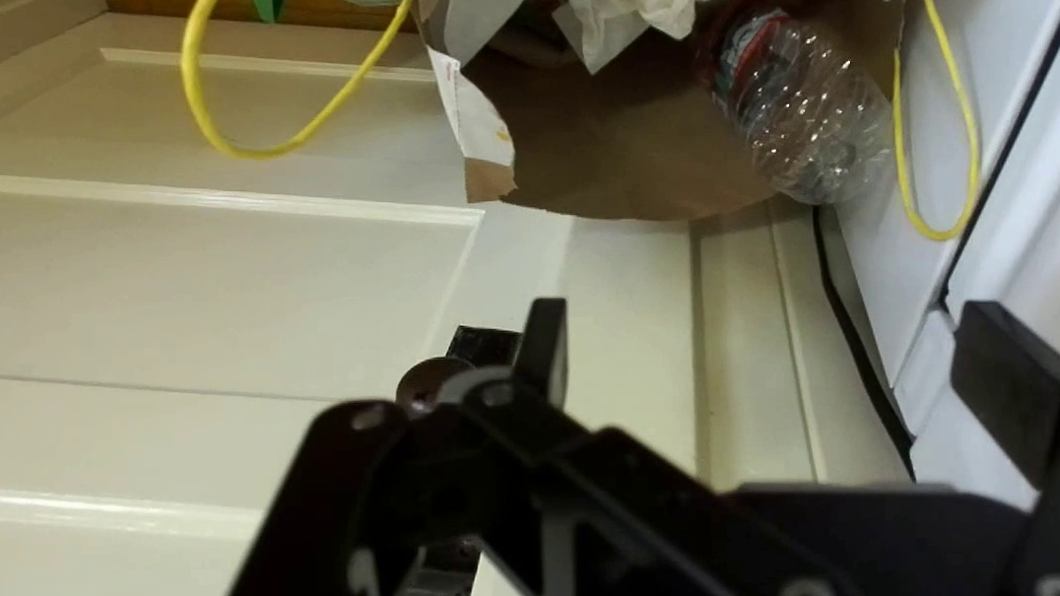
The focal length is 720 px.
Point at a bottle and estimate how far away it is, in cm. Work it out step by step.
Pixel: (802, 101)
Edges: (719, 12), (866, 185)
Size in pixels = sqrt((866 - 719)^2 + (185 - 12)^2) = 227 px
Actual size: about 13.3 cm
Distance from the camera = focal length * actual size / size in pixels = 720 * 13.3 / 227 = 42.2 cm
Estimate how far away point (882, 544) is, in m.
0.087
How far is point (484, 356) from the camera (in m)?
0.567
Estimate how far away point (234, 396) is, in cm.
54.7
